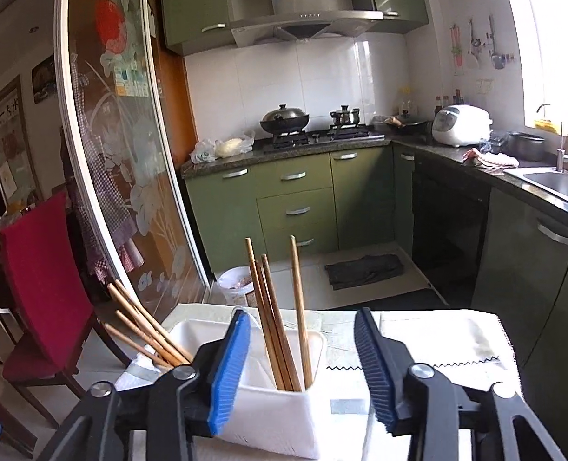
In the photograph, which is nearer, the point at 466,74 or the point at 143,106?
the point at 143,106

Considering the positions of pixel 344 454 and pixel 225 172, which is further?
pixel 225 172

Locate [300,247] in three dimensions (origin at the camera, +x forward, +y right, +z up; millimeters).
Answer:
(1861, 110, -111)

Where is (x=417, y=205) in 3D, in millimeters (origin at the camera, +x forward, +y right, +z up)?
(1407, 708, 142)

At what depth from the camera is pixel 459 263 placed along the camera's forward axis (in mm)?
1075

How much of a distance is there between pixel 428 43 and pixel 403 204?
1.224m

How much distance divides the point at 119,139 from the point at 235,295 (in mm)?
979

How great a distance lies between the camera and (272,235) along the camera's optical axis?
181.2 cm

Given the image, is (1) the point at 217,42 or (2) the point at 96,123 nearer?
(2) the point at 96,123

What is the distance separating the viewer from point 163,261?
1248mm

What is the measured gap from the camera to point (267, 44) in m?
1.799

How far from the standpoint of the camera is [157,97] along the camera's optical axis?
134.1 cm

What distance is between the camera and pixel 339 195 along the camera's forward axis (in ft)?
5.646

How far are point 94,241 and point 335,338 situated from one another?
111.9 cm

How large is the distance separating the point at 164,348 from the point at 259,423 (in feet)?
0.336

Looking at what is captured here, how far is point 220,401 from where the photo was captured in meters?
0.069

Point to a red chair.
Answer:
[45, 277]

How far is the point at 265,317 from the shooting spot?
21.4cm
